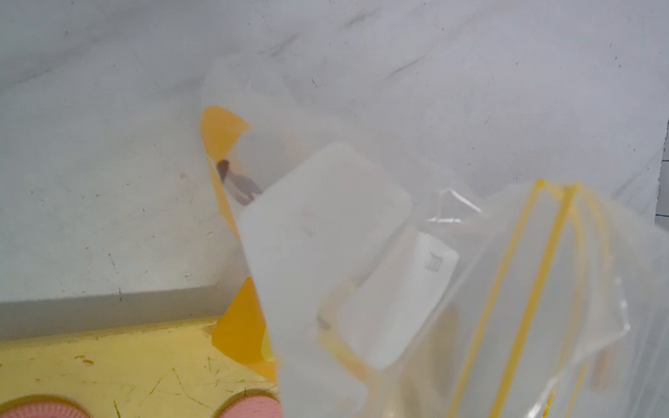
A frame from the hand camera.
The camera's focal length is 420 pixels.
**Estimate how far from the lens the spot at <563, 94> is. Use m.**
0.379 m

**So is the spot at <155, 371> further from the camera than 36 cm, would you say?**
no

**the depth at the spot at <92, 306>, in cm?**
19.7 cm

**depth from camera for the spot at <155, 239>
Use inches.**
8.2 in

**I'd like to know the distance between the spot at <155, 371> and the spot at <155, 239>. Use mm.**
60 mm

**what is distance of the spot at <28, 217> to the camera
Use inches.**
7.2 in

